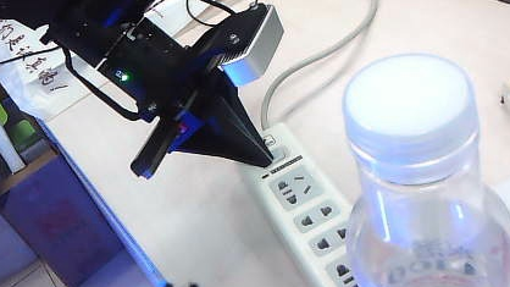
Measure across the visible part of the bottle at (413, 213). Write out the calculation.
True size ≈ 5.5 cm
Endpoints: (352, 215), (507, 211)
Apparent size = √((507 - 352)² + (215 - 211)²) = 155 px
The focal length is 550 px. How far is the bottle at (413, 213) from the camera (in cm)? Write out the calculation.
Distance from the camera = focal length × true size / apparent size = 550 × 5.5 / 155 = 19.5 cm
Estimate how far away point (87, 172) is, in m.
0.568
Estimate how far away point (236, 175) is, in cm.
51.3
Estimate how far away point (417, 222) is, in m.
0.184
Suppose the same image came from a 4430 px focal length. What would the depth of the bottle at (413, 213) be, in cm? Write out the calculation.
Distance from the camera = focal length × true size / apparent size = 4430 × 5.5 / 155 = 157.2 cm
